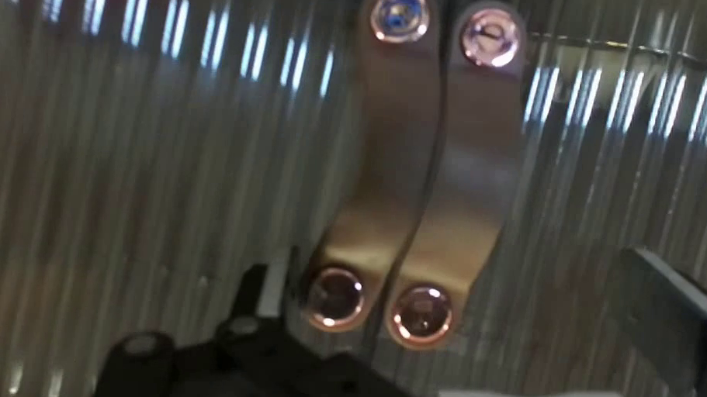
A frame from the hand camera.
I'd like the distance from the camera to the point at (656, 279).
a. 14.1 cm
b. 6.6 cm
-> a
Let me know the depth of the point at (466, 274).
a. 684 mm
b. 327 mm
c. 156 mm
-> c
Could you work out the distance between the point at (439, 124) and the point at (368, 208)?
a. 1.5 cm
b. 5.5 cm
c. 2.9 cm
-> c
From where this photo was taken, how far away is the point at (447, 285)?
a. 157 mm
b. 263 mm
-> a
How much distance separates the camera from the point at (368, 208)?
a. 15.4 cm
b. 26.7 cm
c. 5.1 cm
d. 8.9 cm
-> a
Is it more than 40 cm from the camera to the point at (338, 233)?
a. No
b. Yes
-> a
